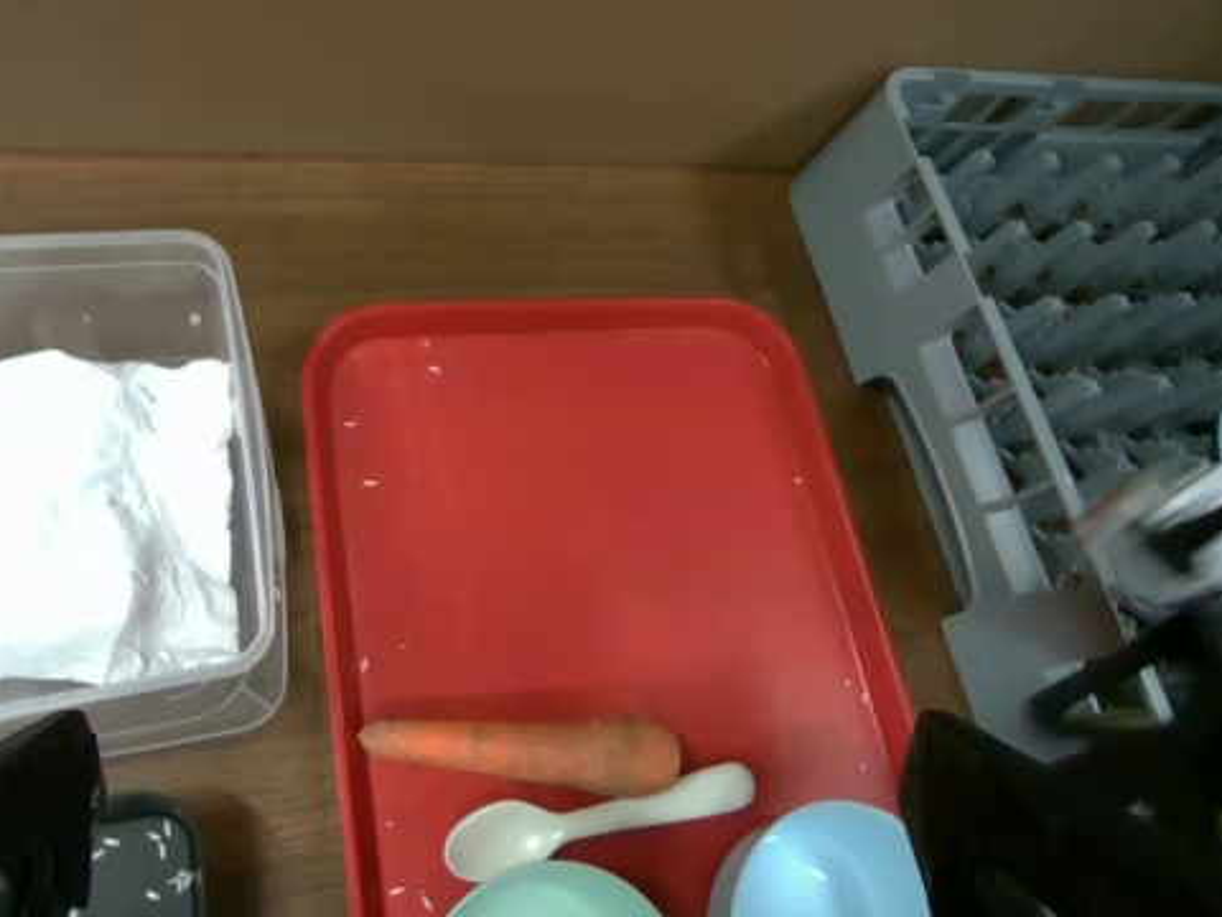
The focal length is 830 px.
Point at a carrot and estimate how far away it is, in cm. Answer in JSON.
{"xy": [599, 755], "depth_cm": 37.1}
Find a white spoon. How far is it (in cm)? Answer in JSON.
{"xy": [510, 836], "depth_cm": 37.1}
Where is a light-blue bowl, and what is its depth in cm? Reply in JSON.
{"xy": [826, 864], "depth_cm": 40.0}
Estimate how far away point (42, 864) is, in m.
0.084
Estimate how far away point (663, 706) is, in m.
0.421
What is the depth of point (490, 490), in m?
0.443
